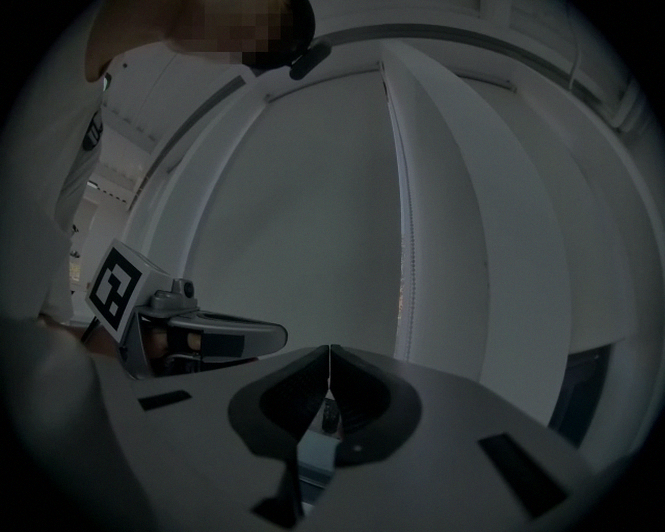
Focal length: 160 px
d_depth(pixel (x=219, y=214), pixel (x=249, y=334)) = 37.6 centimetres.
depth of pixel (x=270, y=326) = 12.8 centimetres.
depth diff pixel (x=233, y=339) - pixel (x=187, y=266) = -38.0 centimetres.
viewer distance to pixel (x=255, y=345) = 11.3 centimetres.
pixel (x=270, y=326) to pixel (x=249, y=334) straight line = 2.1 centimetres.
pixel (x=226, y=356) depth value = 9.9 centimetres.
